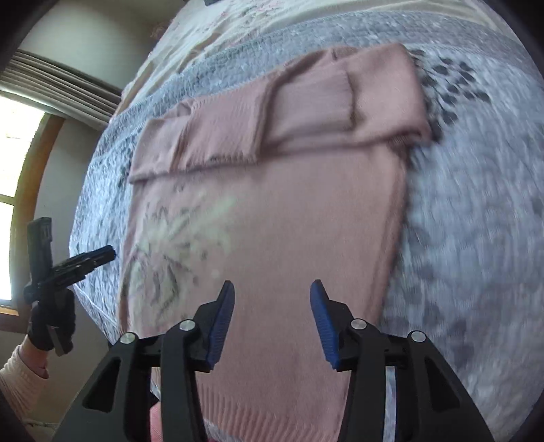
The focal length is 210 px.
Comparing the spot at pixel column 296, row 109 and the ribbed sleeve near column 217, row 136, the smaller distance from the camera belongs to the spot at pixel column 296, row 109.
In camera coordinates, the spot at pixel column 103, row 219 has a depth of 42.4 centimeters.
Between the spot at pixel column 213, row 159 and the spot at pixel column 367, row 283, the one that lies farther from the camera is the spot at pixel column 213, row 159.
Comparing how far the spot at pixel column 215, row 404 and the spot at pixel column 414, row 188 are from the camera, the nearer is the spot at pixel column 414, row 188.
